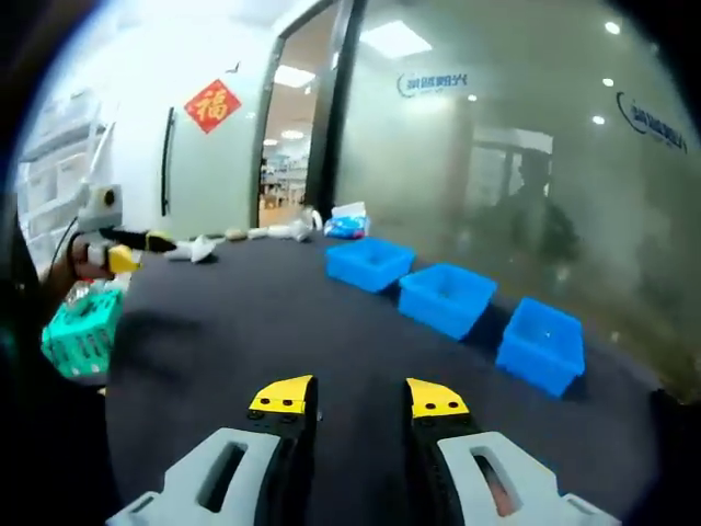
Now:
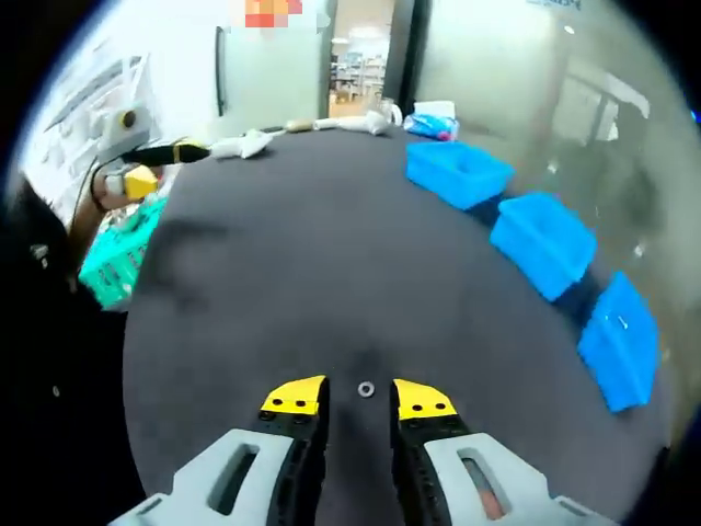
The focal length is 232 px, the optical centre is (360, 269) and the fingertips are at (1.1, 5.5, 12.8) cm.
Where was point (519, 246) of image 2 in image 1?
[421, 307]
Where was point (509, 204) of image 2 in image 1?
[410, 278]
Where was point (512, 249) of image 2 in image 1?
[416, 312]
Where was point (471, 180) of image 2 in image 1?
[379, 268]
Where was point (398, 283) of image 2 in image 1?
[328, 351]
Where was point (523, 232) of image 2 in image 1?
[421, 296]
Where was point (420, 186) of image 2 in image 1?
[339, 281]
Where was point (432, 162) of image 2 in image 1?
[347, 260]
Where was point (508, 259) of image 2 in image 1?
[415, 320]
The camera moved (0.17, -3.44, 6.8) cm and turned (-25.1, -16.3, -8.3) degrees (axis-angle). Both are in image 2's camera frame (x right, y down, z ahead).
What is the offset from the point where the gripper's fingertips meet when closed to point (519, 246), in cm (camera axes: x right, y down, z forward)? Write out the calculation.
Same point in image 1: (421, 307)
Lens distortion: too large to triangulate
Depth ~ 20.9 cm
Right of the camera ~ 17.3 cm
Down from the camera ~ -2.6 cm
From the fingertips = (right, down, depth) - fingertips = (17.3, -2.6, 20.9) - (1.1, 5.5, 12.8) = (16.2, -8.1, 8.1) cm
Is that point where the fingertips would close? no
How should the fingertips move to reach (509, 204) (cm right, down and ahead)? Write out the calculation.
Same point in image 1: (410, 278)
Lens distortion: too large to triangulate
Depth ~ 21.5 cm
Right of the camera ~ 16.8 cm
Down from the camera ~ -7.4 cm
From the fingertips = (right, down, depth) - fingertips = (16.8, -7.4, 21.5) - (1.1, 5.5, 12.8) = (15.7, -12.9, 8.7) cm
Is that point where the fingertips would close? no
